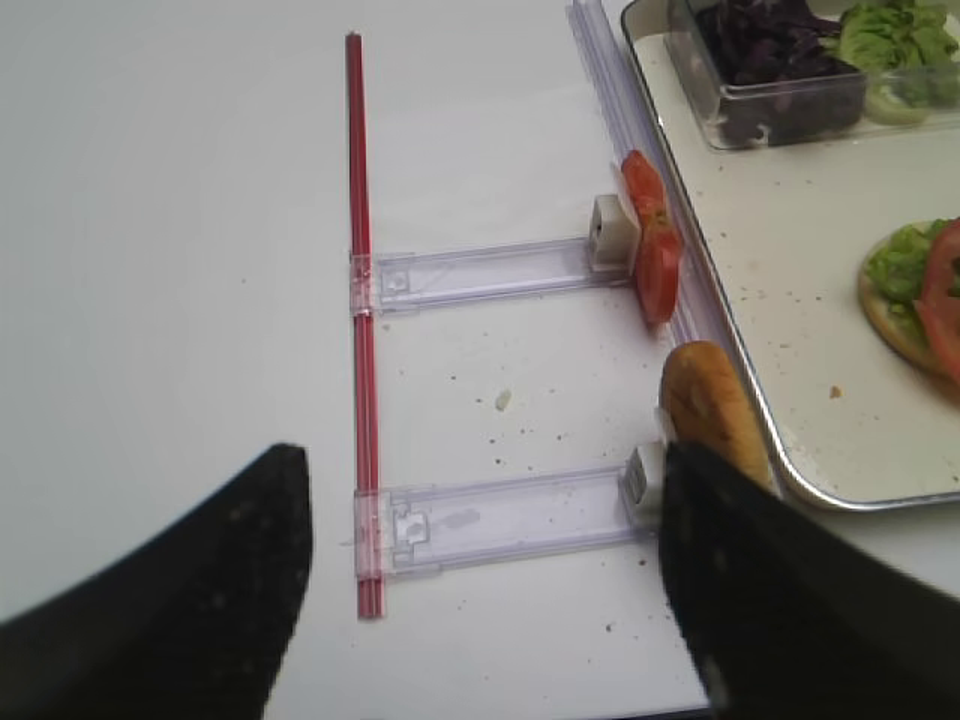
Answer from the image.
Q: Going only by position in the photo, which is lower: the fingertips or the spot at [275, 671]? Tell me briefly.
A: In the photo, the spot at [275, 671] appears lower than the fingertips.
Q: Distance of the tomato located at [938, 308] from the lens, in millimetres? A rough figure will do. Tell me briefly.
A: It's 350 millimeters away.
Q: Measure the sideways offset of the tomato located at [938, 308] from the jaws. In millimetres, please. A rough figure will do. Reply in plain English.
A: 217 millimeters to the right to line up with the tomato located at [938, 308].
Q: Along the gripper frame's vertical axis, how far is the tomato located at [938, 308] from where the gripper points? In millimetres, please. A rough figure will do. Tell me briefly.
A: Move 50 millimeters down.
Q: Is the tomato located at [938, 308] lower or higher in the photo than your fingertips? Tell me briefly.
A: In the photo, the tomato located at [938, 308] appears higher than the fingertips.
